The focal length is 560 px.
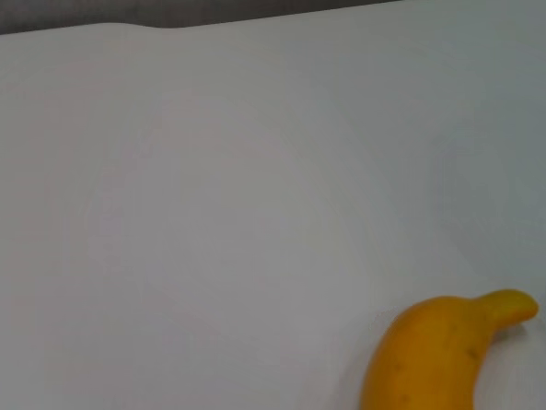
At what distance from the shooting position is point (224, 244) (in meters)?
0.270

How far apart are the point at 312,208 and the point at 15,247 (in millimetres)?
145

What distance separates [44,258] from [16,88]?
0.156 metres

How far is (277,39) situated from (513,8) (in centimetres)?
20.7

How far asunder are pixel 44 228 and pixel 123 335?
0.265 ft

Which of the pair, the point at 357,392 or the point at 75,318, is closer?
the point at 357,392

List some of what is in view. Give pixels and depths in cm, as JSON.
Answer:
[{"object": "banana", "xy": [436, 354], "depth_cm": 18.7}]

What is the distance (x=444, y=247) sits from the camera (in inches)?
10.65

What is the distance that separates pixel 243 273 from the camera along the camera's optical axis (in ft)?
0.841

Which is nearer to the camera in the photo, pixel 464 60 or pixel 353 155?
pixel 353 155

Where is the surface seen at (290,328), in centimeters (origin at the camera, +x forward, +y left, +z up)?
(23.4, -0.7, -5.1)

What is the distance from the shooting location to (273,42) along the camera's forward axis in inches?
16.55

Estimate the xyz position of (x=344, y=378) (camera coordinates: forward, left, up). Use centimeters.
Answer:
(21.7, -2.8, -6.7)

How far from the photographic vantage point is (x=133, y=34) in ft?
1.382

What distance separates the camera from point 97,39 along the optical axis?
0.415 m

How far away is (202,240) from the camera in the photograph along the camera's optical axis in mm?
272

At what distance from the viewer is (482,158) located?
32.3 cm

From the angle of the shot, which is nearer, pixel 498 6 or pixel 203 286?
pixel 203 286
